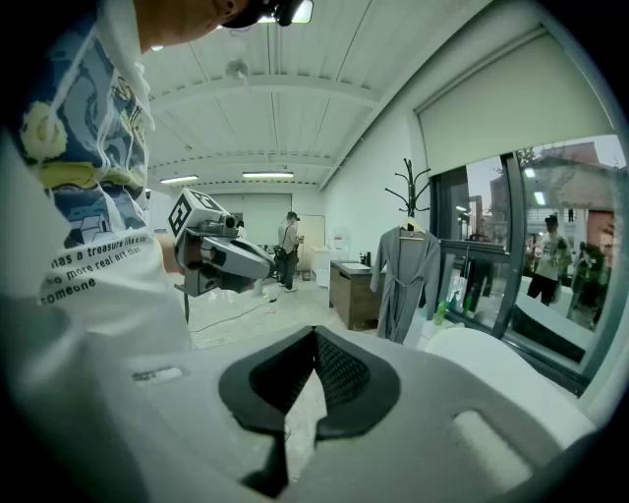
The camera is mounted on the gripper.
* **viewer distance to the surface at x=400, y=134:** 1.24 metres
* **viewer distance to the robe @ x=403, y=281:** 0.97 metres
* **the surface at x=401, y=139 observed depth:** 1.25 metres
